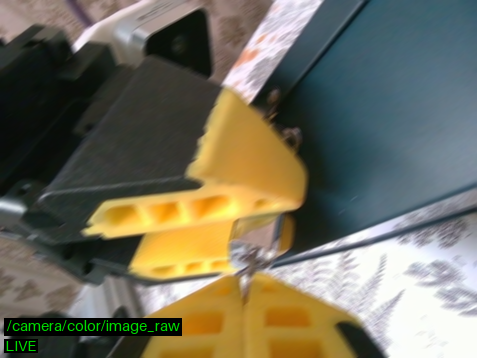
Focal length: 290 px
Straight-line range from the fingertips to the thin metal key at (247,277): 0.007 m.
